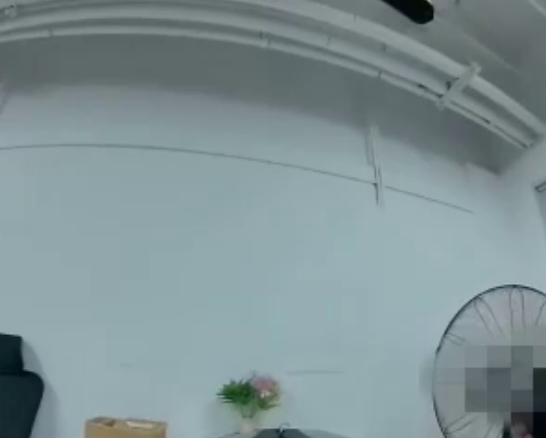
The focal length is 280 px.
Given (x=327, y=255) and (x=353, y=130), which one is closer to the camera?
(x=327, y=255)

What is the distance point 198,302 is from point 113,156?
34.12 inches

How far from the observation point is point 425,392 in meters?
1.16

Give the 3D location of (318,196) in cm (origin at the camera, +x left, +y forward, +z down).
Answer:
(-23.9, 150.7, -12.1)

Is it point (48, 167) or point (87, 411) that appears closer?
point (87, 411)

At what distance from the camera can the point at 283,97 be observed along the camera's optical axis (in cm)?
179.3

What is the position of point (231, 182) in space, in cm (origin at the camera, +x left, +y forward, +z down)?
(20.6, 142.1, -18.8)

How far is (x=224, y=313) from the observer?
1133 millimetres

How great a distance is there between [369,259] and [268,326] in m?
0.65

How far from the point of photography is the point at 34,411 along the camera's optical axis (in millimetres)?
698

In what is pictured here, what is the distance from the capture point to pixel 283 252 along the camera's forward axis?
1.32 meters

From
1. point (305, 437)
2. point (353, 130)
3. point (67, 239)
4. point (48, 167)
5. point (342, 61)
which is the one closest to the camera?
point (305, 437)

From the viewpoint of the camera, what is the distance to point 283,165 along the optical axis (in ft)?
5.06

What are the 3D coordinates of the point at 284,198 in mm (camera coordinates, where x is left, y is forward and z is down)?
(-61, 1452, -105)

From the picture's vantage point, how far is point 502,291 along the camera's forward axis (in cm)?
94.4

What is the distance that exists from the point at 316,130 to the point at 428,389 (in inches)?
63.54

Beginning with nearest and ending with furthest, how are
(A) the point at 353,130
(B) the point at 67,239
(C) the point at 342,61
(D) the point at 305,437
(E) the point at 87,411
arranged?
(D) the point at 305,437, (E) the point at 87,411, (B) the point at 67,239, (C) the point at 342,61, (A) the point at 353,130

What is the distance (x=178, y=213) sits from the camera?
1.28 m

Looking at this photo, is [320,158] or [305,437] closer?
[305,437]

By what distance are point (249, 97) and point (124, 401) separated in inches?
68.88

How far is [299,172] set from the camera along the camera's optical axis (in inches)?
60.87

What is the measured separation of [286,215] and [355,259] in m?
0.42

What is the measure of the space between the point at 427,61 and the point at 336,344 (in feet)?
5.37
